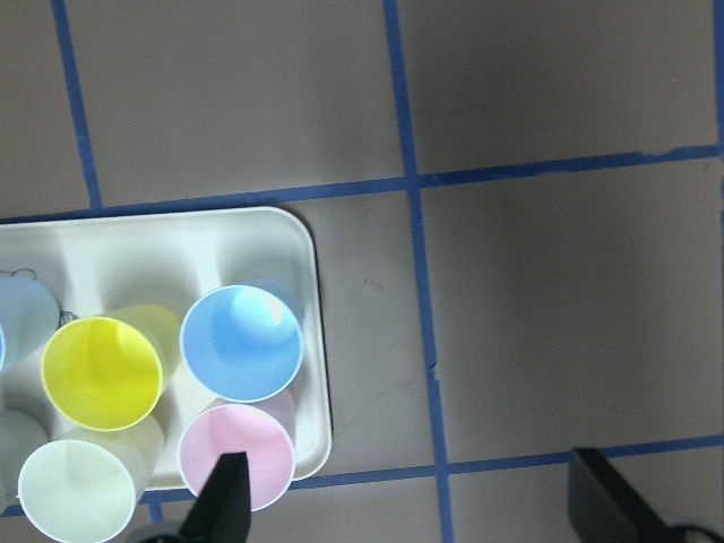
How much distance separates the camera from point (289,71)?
Depth: 0.385 metres.

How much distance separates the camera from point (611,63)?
Depth: 0.386 metres.

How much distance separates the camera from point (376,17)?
Depth: 0.380 metres.

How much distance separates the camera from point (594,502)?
Depth: 0.129 metres.

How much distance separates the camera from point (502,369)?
Depth: 0.423 metres.

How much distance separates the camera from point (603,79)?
Depth: 0.388 metres.

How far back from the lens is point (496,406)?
It's 0.428 metres away.

